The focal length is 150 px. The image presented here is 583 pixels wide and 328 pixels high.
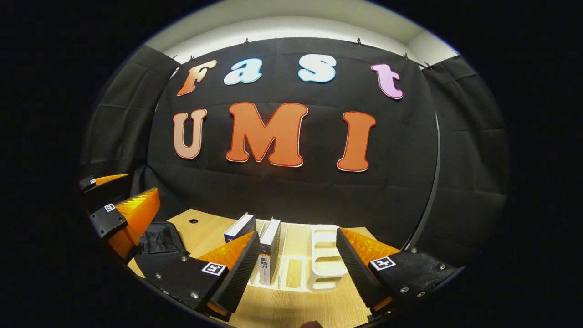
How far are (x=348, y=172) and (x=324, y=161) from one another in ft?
0.40

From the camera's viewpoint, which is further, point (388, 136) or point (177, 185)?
point (177, 185)

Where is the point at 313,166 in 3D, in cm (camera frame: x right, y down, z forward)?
(9.1, -1.3, 61.3)

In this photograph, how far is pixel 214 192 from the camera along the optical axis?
27.69 inches

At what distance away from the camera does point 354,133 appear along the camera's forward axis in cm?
55.8

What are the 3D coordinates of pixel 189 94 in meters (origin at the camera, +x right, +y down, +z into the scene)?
(-0.597, -0.489, 0.591)

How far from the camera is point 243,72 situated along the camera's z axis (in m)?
0.57

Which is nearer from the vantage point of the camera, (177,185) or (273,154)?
(273,154)

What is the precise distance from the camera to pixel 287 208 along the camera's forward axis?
0.69 meters

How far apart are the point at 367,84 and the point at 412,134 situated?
1.187ft

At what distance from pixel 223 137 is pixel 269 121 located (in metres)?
0.24

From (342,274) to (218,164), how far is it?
69.3cm

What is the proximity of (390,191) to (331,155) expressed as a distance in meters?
0.38

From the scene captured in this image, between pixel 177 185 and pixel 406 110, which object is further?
pixel 177 185

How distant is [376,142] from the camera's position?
1.852 ft

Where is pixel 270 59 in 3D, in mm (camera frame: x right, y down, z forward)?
(-108, -629, 548)

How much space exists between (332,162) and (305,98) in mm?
328

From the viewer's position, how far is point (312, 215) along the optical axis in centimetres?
68.9

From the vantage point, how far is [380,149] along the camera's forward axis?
0.57m

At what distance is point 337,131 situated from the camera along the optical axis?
1.848 ft

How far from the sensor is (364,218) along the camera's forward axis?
67.4 centimetres
